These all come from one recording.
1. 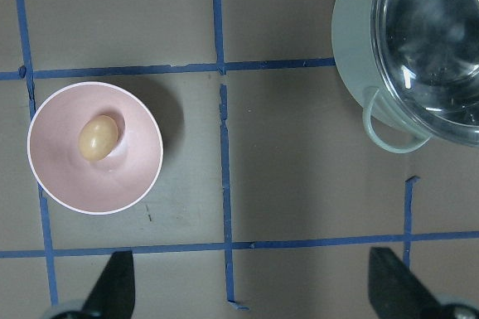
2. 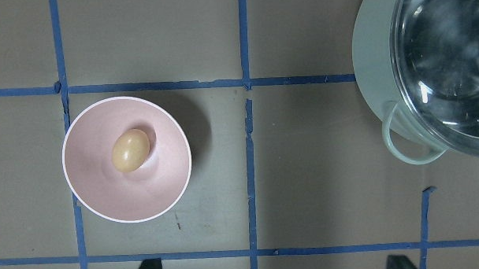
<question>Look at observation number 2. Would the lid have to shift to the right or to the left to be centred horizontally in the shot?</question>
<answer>left</answer>
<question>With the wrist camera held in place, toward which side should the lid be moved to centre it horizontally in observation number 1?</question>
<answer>left</answer>
